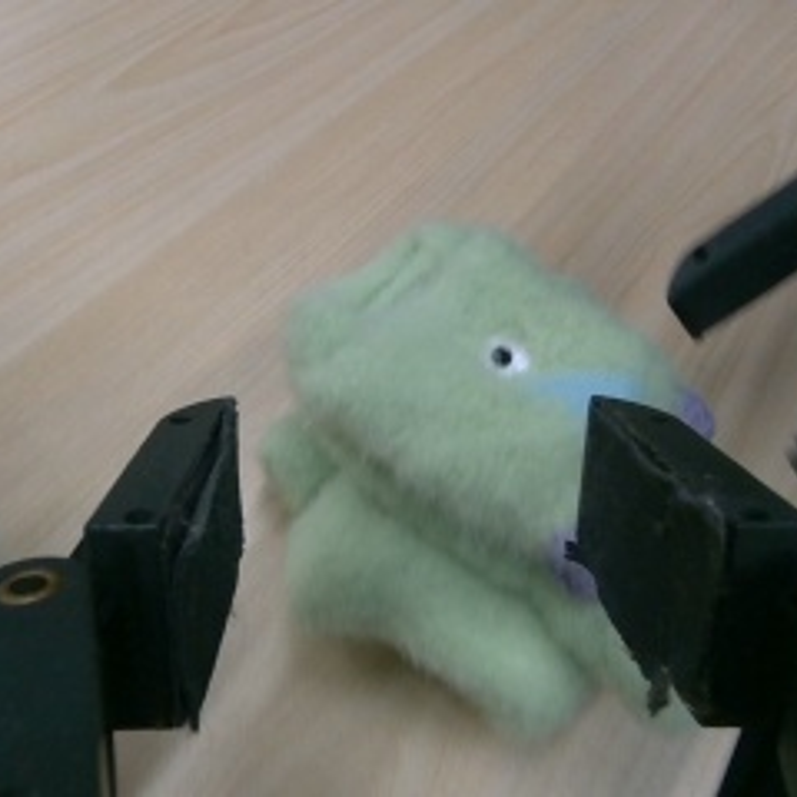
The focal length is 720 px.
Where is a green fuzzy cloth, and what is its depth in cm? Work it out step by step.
Location: (456, 350)
Edge pixels: (433, 672), (526, 254)
Apparent span = sqrt((526 - 433)^2 + (672 - 254)^2) = 428 px
Real span ≈ 9.0 cm
Distance = focal length * real span / apparent span = 720 * 9.0 / 428 = 15.1 cm
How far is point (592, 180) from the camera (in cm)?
25.1
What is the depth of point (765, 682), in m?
0.07
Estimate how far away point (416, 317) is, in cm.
14.6
